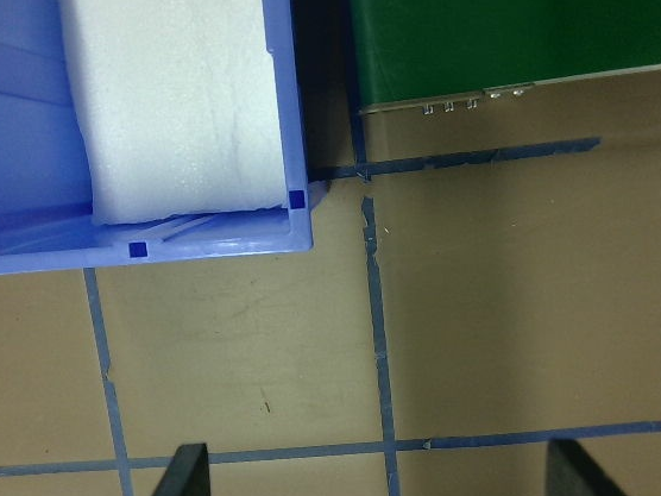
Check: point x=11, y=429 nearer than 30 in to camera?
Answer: yes
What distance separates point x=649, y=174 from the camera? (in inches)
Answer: 16.9 in
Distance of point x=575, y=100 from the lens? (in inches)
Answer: 16.7 in
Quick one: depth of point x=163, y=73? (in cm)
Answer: 40.6 cm
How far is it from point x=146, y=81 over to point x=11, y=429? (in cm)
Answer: 33.8 cm
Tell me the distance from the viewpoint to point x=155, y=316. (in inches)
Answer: 18.6 in
